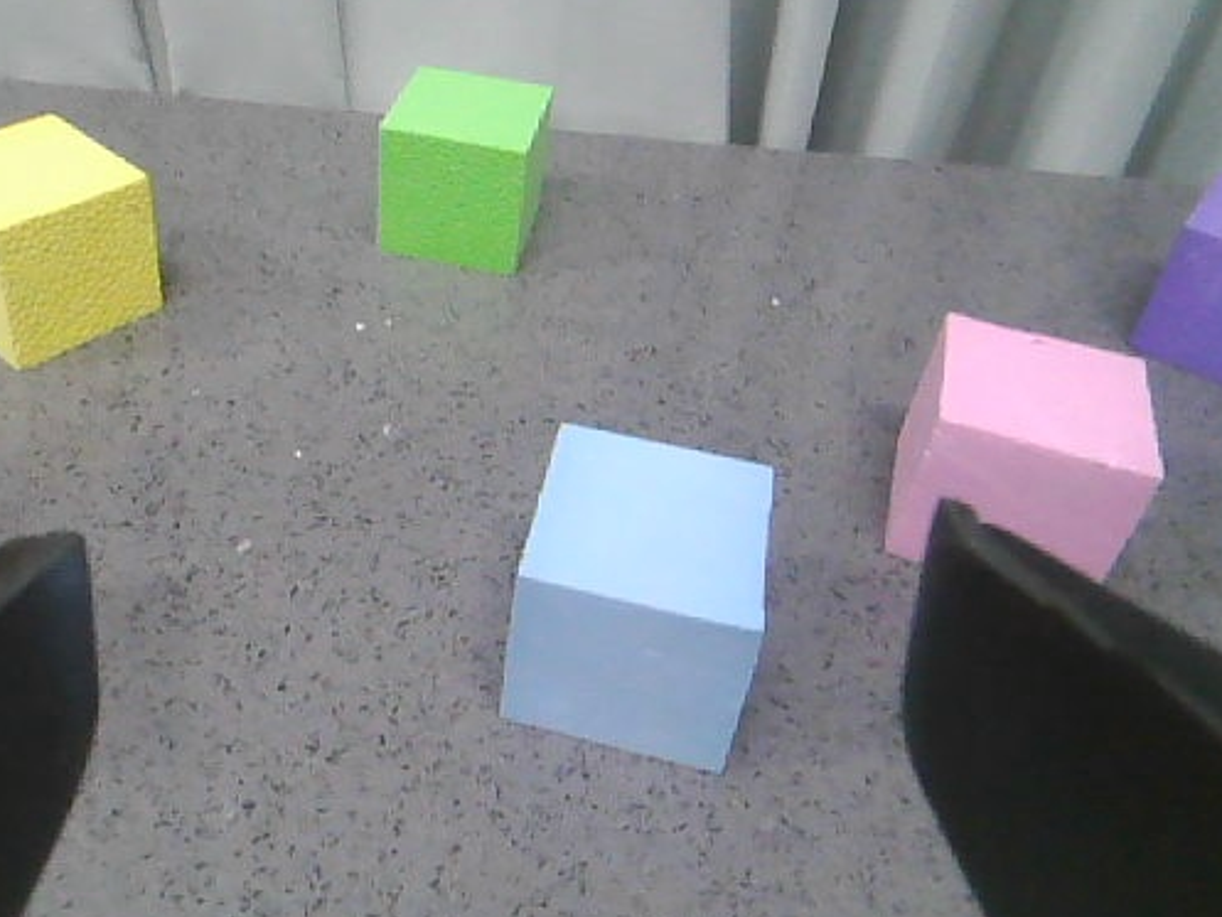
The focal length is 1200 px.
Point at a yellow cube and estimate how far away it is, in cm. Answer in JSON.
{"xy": [33, 215], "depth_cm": 40.8}
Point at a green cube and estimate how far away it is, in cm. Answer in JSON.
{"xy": [463, 136], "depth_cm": 47.8}
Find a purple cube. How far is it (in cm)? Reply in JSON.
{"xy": [1213, 320], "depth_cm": 47.2}
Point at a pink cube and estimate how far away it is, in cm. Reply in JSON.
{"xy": [1026, 428], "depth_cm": 35.9}
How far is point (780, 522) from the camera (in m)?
0.403
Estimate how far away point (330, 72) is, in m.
0.608
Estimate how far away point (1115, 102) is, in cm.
60.6
